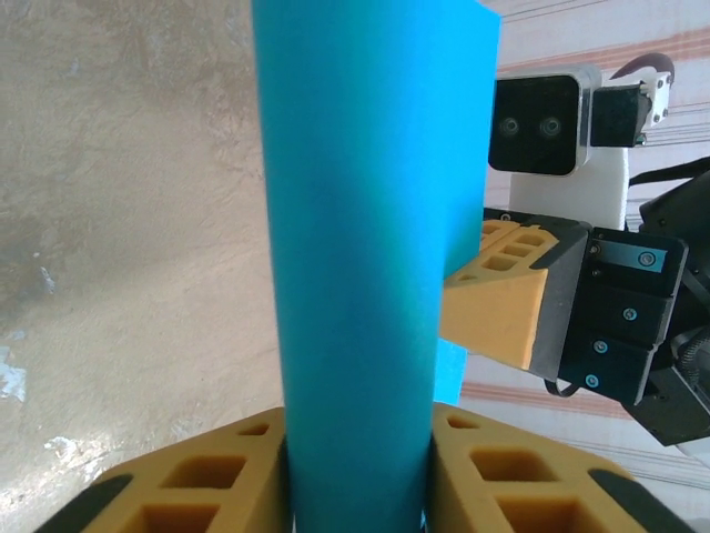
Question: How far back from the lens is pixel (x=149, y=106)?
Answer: Approximately 23.9 centimeters.

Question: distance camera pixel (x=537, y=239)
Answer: Approximately 16.4 centimeters.

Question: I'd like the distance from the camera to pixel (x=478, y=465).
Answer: Approximately 7.0 centimeters.

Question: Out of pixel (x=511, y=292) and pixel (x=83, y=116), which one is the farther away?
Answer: Pixel (x=83, y=116).

